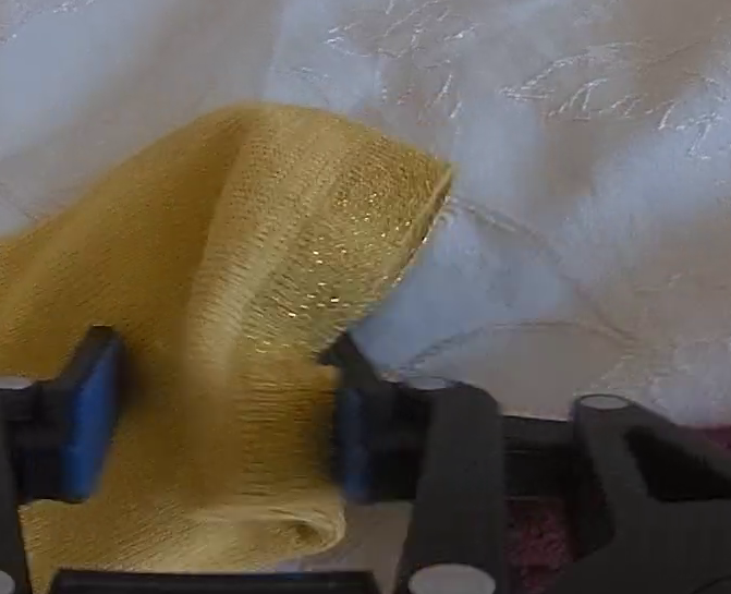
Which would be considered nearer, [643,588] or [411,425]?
[643,588]

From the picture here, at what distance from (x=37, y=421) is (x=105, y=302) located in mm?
47

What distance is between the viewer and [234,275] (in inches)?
5.08

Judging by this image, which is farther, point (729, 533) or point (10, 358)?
point (10, 358)

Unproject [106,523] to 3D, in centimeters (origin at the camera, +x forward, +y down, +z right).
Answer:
(13.5, 4.1, -4.4)

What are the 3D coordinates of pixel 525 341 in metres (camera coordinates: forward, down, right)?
(0.178, 0.010, 0.036)

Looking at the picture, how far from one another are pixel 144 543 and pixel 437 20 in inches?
5.56

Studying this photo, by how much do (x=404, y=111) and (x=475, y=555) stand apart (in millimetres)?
139

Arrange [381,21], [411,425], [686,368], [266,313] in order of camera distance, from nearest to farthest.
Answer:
[411,425] → [266,313] → [686,368] → [381,21]

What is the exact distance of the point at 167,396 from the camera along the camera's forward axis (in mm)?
131

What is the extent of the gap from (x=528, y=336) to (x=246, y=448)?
3.00 inches

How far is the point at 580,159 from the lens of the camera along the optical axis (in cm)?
18.2

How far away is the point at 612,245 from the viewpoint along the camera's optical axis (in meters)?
0.178

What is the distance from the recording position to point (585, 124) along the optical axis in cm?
18.4

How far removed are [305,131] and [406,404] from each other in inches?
2.28

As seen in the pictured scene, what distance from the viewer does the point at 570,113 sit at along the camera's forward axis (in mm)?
185

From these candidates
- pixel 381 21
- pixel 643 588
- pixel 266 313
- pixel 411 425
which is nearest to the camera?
pixel 643 588

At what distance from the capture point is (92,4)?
206 millimetres

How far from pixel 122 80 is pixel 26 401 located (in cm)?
12.9

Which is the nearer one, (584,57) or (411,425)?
(411,425)

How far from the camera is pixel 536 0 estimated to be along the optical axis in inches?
7.69

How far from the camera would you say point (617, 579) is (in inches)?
2.47

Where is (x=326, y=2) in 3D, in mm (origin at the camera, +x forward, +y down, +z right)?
(202, -77, -9)
